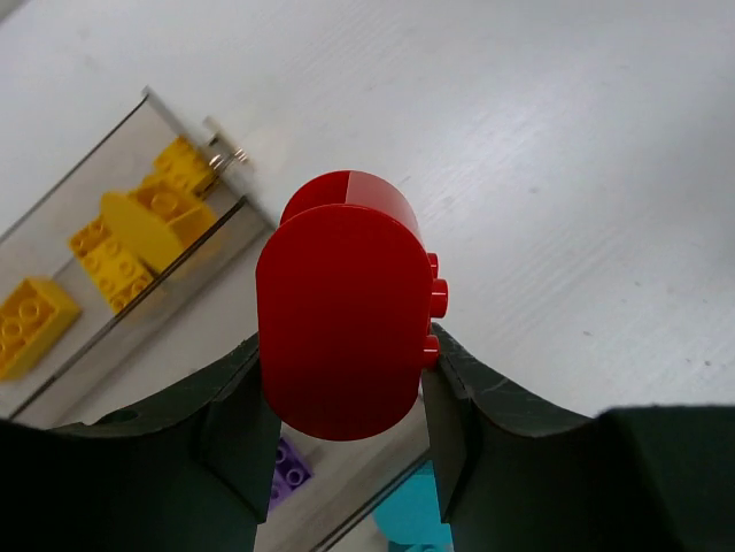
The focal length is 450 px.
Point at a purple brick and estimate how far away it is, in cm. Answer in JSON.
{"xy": [287, 466], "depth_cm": 26.5}
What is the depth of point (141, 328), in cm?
29.4
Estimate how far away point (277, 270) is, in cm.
9.4
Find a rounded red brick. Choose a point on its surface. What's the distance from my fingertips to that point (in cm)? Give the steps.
Where the fingertips would meet: pixel (353, 331), depth ≈ 14.9 cm
Rounded red brick: pixel (341, 322), depth ≈ 9.9 cm
Ahead = object depth - fingertip depth = 9.9 - 14.9 = -5.0 cm
Right of the fingertips ≈ -0.1 cm
Down from the fingertips ≈ -0.7 cm
Straight-line distance = √(ahead² + right² + down²) = √((-5.0)² + (-0.1)² + (-0.7)²) = 5.0 cm
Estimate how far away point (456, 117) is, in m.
0.29
